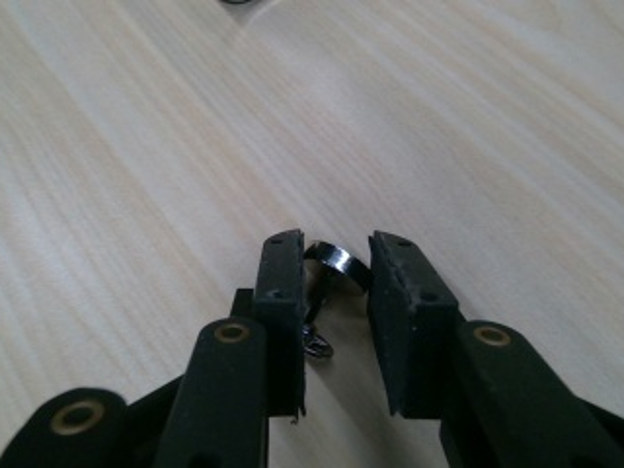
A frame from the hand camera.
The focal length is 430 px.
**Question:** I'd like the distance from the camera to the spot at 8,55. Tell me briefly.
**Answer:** The distance between the lens and the spot at 8,55 is 134 millimetres.

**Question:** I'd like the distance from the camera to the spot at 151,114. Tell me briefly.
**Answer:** The distance between the lens and the spot at 151,114 is 128 millimetres.

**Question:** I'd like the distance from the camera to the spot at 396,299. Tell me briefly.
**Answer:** The distance between the lens and the spot at 396,299 is 76 millimetres.

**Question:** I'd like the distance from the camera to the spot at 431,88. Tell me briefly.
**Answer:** The distance between the lens and the spot at 431,88 is 131 millimetres.

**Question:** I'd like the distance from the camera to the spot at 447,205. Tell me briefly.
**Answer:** The distance between the lens and the spot at 447,205 is 121 millimetres.

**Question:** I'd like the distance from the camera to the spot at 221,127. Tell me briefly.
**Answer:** The distance between the lens and the spot at 221,127 is 127 millimetres.

